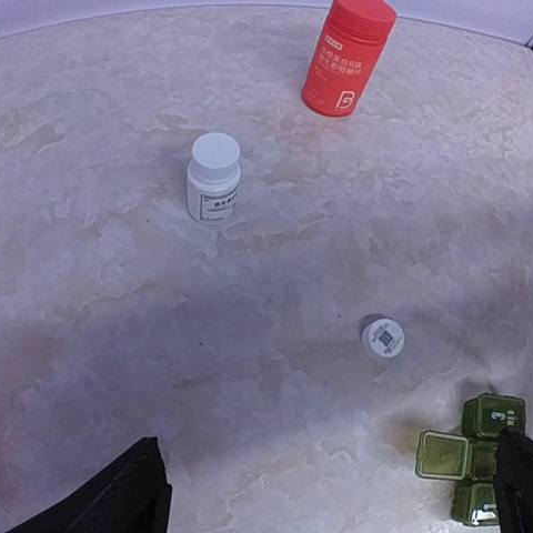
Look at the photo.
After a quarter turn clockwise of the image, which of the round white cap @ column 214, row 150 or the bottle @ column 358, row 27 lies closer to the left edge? The round white cap.
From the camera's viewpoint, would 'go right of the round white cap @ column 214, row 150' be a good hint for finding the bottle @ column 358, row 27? Yes.
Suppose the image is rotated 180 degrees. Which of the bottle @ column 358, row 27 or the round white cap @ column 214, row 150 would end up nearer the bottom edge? The bottle.
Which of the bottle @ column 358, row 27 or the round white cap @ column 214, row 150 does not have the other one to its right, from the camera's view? The bottle.
